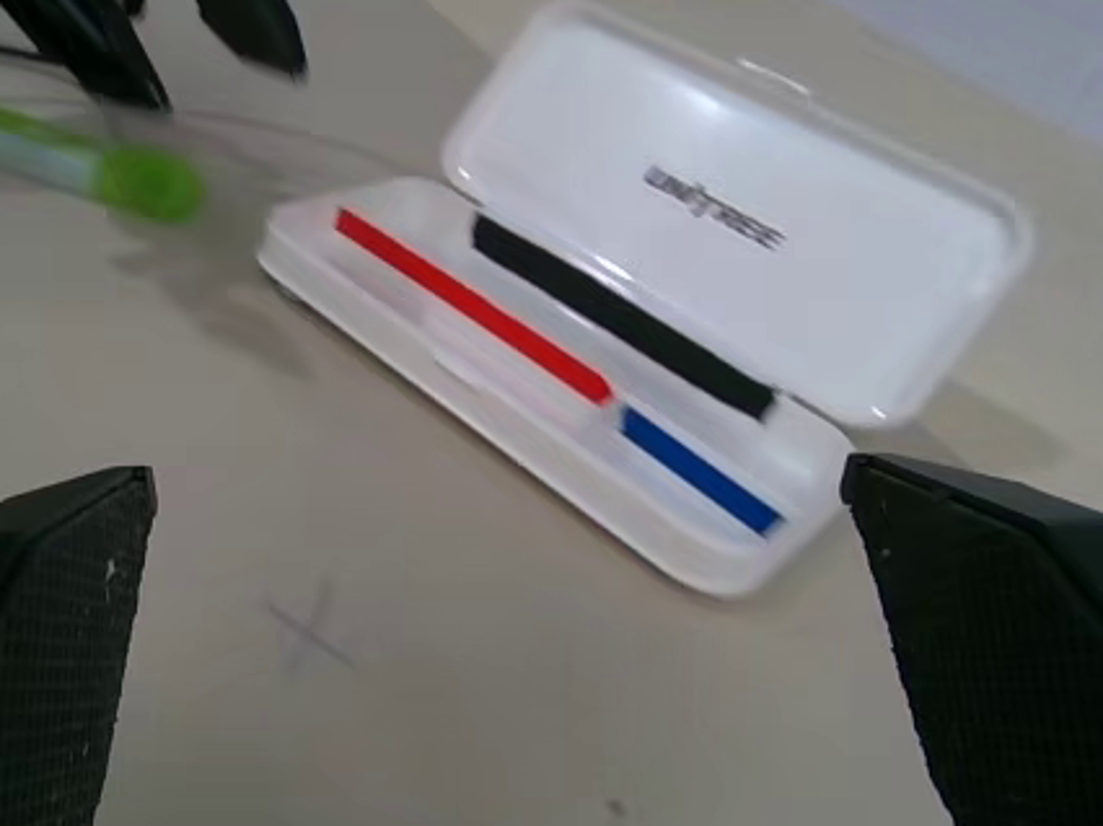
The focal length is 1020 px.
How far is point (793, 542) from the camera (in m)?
0.28
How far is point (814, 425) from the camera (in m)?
0.33
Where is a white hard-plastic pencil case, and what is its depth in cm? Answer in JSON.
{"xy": [674, 275], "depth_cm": 34.6}
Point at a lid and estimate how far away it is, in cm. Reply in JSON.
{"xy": [811, 249], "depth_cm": 32.7}
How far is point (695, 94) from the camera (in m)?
0.35
